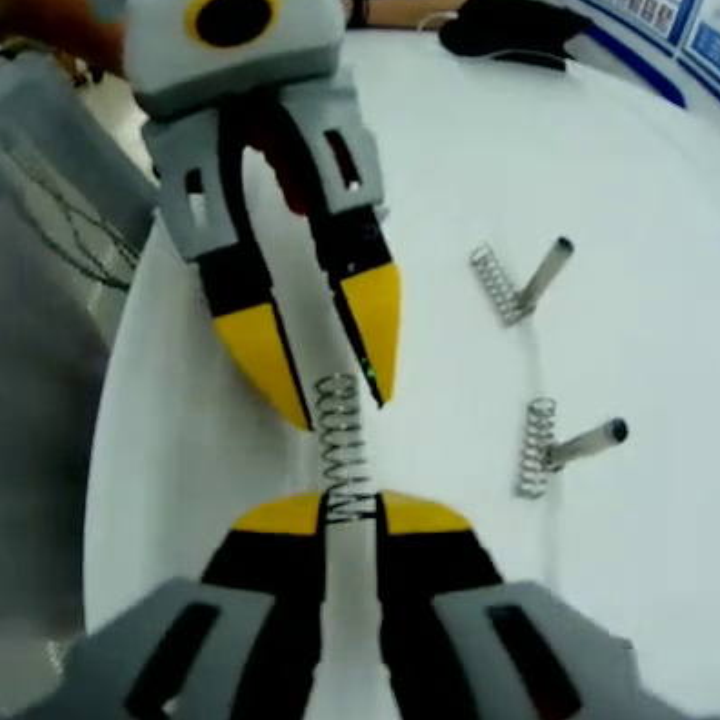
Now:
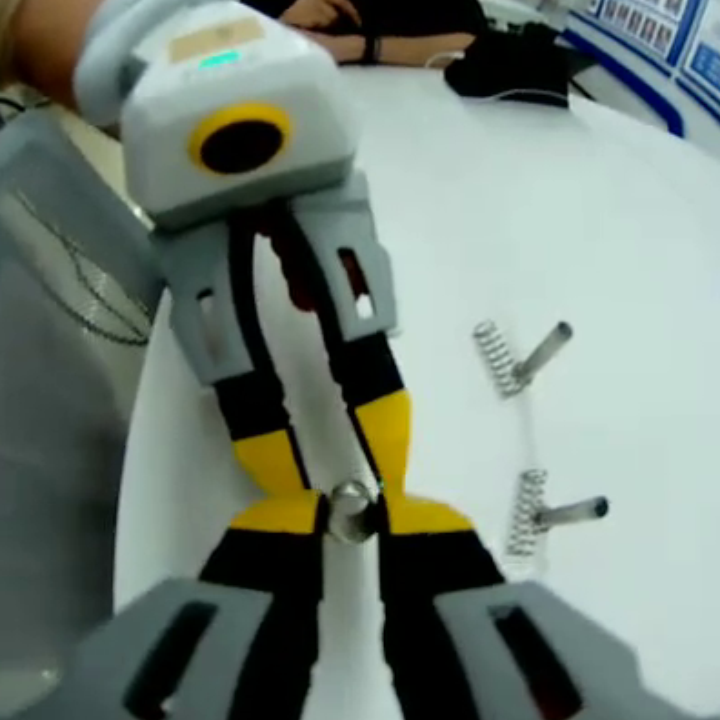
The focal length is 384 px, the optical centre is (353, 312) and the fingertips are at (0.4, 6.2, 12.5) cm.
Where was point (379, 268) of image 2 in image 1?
[365, 147]
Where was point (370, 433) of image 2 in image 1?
[355, 307]
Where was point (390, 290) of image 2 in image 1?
[375, 166]
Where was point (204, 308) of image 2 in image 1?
[193, 202]
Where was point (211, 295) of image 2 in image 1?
[200, 184]
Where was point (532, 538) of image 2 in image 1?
[542, 477]
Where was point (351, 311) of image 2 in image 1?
[338, 188]
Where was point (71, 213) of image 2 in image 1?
[64, 159]
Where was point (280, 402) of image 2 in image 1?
[268, 289]
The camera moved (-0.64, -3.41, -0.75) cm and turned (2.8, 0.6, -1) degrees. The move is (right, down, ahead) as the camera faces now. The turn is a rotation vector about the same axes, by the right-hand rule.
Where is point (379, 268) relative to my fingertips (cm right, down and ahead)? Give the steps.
Same point in image 1: (365, 147)
Lens distortion: too large to triangulate
Depth by eye: about 13.8 cm
Right of the camera = (x - centre x) * depth / focal length = (379 - 353) * 13.8 / 384 = 0.9 cm
Down from the camera = (y - centre y) * depth / focal length = (268 - 312) * 13.8 / 384 = -1.6 cm
From the fingertips = (right, down, depth) - fingertips = (0.9, -1.6, 13.8) - (0.4, 6.2, 12.5) = (0.5, -7.8, 1.3) cm
Would closing now pinch that exact spot? no
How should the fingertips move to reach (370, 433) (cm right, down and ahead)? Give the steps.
Same point in image 1: (355, 307)
Lens distortion: small
Corrected for the turn = (355, 307) rotated by (-2.8, -0.6, 1) degrees = (351, 326)
Disparity in y = 326 - 433 = -107 px
Pixels from centre = 326 - 312 = 14 px
Depth = (focal length * move down - pixels from centre * move ahead) / disparity = (384 * (-3.41) - 14 * (-0.75)) / (-107) = (-1309.44 - (-10.5)) / (-107) = -1298.94 / (-107) = 12.1 cm
Right of the camera: about 0.5 cm
Down from the camera: about 4.0 cm
From the fingertips = (right, down, depth) - fingertips = (0.5, 4.0, 12.1) - (0.4, 6.2, 12.5) = (0.1, -2.2, -0.4) cm
Would closing now pinch that exact spot? no
